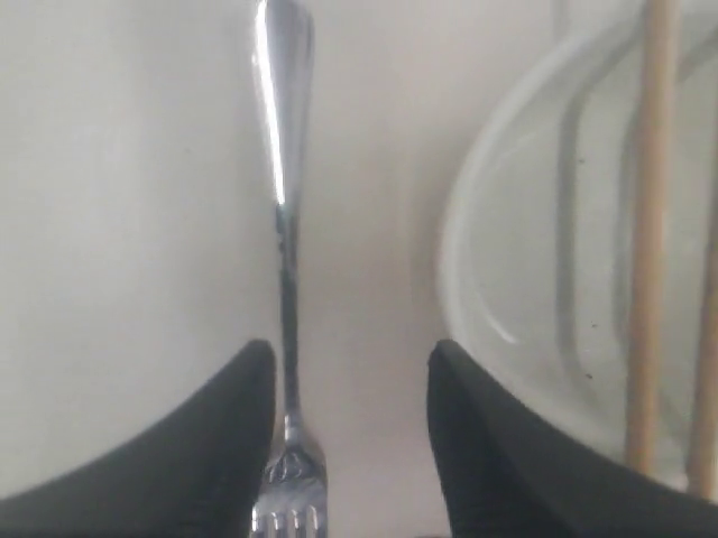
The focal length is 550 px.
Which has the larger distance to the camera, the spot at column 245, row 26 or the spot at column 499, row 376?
the spot at column 499, row 376
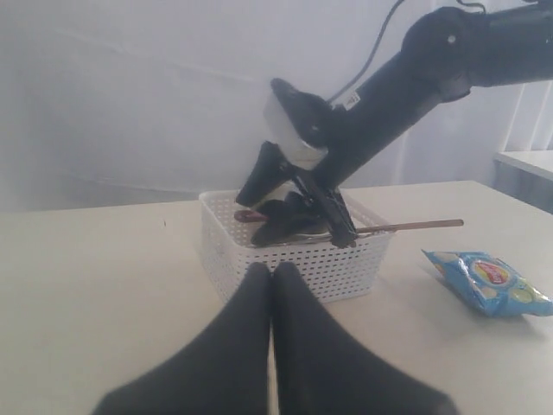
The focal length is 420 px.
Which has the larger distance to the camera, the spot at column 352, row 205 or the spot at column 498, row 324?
the spot at column 352, row 205
